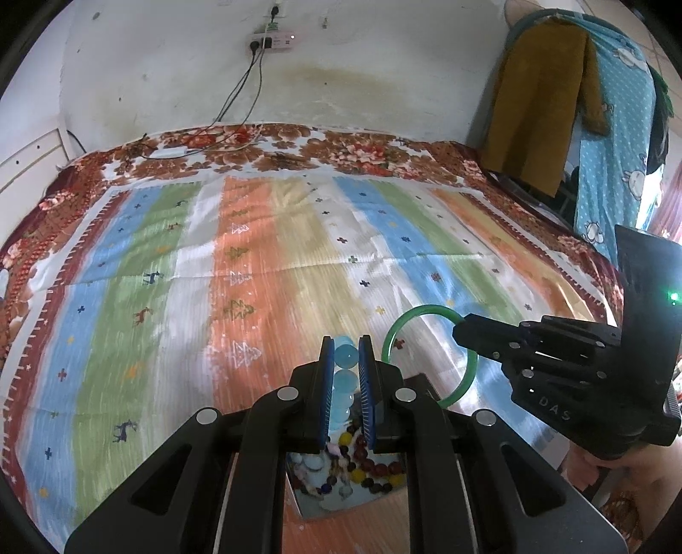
Q: What depth would a depth sensor at the camera report for the striped bedspread at (x=273, y=264) (cm)?
A: 40.1
Q: Please identify which of the open jewelry box at (x=341, y=473) and the spot at pixel (x=549, y=138) is nearest the camera.
A: open jewelry box at (x=341, y=473)
Q: Please tell me the depth of the spot at pixel (x=370, y=494) as seen from the camera. Report lengths in cm.
A: 17.7
Q: Please determine how far apart the striped bedspread at (x=273, y=264) and the open jewelry box at (x=341, y=473) are. Report lengths in cm.
A: 31.1
Q: Find the depth of the spot at pixel (x=457, y=204). Report lengths in cm.
A: 79.7
Q: I want the one farther from the camera, the spot at pixel (x=288, y=253) or the spot at pixel (x=464, y=324).
A: spot at pixel (x=288, y=253)
Q: Guess how far the spot at pixel (x=510, y=257) is from the lens. Report lengths in cm.
A: 58.7
Q: Work out how far the spot at pixel (x=370, y=494) is from the spot at pixel (x=464, y=324). Report lengths in cm.
A: 17.2
